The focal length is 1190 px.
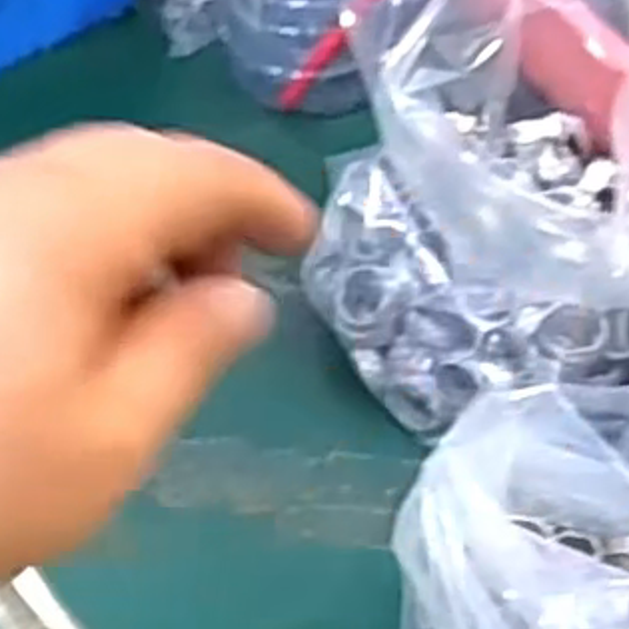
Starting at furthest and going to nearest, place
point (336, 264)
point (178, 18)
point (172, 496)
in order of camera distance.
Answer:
point (178, 18) > point (336, 264) > point (172, 496)

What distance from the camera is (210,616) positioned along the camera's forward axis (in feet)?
1.296

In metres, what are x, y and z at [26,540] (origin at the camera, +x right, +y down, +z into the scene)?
(-0.052, 0.041, 0.211)

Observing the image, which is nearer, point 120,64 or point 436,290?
point 436,290

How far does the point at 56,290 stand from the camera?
0.681 ft

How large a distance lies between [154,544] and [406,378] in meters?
0.112

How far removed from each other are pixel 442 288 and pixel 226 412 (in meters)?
0.095

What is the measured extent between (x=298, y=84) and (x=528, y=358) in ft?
0.728

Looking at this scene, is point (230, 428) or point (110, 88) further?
point (110, 88)

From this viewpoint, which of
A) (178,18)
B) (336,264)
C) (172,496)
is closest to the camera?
(172,496)

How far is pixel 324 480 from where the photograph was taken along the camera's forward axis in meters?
0.437

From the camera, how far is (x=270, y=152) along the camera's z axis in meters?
0.606

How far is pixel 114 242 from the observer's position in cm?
21.5

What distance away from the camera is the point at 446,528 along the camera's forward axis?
32.4cm

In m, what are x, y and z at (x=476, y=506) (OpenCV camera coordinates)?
(0.044, 0.053, 0.327)

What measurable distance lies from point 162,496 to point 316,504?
0.056 metres

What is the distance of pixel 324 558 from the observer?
41.8 centimetres

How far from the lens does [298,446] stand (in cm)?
44.6

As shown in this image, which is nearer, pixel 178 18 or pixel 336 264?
pixel 336 264

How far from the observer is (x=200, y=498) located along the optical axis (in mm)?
426

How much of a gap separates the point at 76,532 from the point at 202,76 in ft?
1.447

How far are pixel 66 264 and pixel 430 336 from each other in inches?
9.92

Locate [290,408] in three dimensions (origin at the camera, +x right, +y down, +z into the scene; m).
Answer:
(-0.009, 0.037, 0.462)
